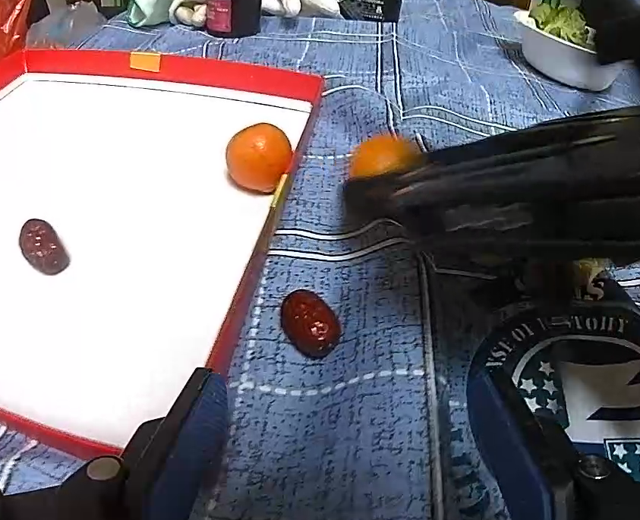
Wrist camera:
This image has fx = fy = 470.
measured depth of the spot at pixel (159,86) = 31.3 cm
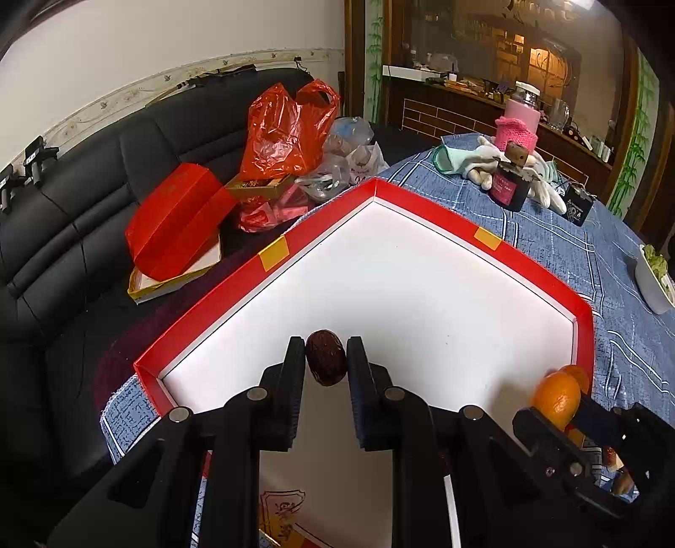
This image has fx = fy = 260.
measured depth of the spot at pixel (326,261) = 20.8 cm
